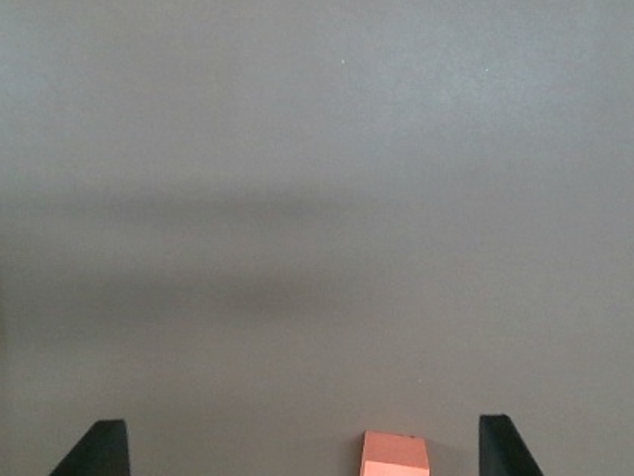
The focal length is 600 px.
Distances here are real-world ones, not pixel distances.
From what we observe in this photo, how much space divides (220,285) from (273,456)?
19.1cm

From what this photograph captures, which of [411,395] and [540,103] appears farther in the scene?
[411,395]

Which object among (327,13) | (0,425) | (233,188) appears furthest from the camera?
(0,425)

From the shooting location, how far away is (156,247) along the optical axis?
0.605 meters

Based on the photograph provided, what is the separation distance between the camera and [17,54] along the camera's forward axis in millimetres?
577

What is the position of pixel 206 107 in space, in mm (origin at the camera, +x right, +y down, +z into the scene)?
(-106, -127, 574)

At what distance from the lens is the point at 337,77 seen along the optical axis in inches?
22.02

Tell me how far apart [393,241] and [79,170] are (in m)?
0.318

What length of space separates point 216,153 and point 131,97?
0.097m

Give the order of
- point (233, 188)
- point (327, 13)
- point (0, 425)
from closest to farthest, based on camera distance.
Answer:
point (327, 13) → point (233, 188) → point (0, 425)

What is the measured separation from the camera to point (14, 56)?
578 millimetres

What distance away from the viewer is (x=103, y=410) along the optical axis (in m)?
0.643

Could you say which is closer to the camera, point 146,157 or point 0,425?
point 146,157

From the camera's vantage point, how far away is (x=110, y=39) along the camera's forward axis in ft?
1.864

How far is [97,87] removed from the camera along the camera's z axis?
1.896ft

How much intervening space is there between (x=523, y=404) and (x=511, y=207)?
20.5 centimetres

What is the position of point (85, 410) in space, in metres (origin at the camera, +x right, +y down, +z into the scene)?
(-0.243, 0.180, 0.645)

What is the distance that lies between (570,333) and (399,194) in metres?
0.223

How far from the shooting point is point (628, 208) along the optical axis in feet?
1.847

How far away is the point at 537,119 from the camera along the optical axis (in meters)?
0.553

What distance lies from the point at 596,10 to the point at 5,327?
2.179ft

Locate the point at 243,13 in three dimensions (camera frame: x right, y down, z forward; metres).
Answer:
(-0.069, -0.212, 0.554)
